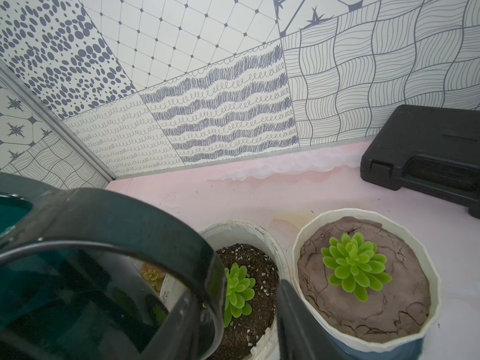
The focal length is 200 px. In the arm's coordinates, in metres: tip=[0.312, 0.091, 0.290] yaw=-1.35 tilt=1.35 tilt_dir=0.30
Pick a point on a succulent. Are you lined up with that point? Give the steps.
Succulent: at (355, 269)
Spot straight below the gripper: below the picture
Error right in the picture ~ 0.082 m
Error up in the picture ~ 0.067 m
Picture right, in the arm's axes = (cos(yaw), sin(yaw)) = (cos(-1.35), sin(-1.35)) = (0.219, -0.976)
Picture up, in the arm's axes = (-sin(yaw), cos(yaw)) = (0.976, 0.219)
Move = error right * picture right + error up * picture up = 0.082 * (0.219, -0.976) + 0.067 * (0.976, 0.219) = (0.083, -0.065) m
Target = tip + move = (0.312, 0.091) + (0.083, -0.065) = (0.395, 0.026) m
Distance to move = sqrt(0.083**2 + (-0.065)**2) = 0.105 m
Lined up (within 0.02 m)? 0.105 >= 0.02, so no
